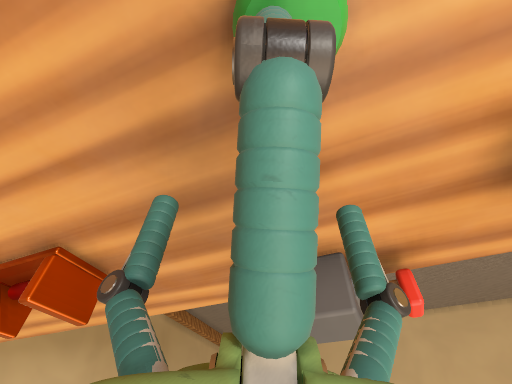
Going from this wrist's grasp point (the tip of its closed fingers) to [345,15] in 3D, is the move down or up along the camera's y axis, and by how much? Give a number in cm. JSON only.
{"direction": "up", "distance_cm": 5.2}

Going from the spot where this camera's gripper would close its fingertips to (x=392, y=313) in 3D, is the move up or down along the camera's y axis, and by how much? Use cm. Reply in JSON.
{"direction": "down", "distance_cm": 6.0}

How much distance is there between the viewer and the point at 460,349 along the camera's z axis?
6.387 ft

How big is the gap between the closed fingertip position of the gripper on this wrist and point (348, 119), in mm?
61

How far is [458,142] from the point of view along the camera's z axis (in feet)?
0.537

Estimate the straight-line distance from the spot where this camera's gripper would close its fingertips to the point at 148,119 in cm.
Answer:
7.3

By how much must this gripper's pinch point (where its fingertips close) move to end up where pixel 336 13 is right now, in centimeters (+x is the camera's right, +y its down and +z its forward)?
(2.5, -4.9, -3.6)

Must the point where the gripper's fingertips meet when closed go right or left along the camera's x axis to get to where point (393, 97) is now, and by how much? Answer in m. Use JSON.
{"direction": "right", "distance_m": 0.070}

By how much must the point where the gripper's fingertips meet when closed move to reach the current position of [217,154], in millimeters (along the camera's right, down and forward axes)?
(-27, -11, 41)

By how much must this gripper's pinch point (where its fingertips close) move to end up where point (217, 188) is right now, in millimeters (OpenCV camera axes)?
(-30, 10, 62)

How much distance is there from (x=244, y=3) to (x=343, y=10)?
35 millimetres

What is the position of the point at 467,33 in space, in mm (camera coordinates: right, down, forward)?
(95, -71, 122)

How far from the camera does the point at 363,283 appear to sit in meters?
0.117

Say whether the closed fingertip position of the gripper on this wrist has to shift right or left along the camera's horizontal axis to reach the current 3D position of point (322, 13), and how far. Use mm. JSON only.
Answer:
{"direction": "right", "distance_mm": 21}

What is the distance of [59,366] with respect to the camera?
4.331 ft

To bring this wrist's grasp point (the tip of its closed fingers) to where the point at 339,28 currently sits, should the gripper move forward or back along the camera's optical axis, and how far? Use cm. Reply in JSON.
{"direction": "back", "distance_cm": 3.2}

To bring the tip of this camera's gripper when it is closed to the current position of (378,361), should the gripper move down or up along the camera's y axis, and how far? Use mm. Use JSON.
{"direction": "down", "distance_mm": 67}

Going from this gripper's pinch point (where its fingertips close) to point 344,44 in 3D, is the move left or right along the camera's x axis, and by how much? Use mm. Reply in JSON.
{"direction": "right", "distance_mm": 38}
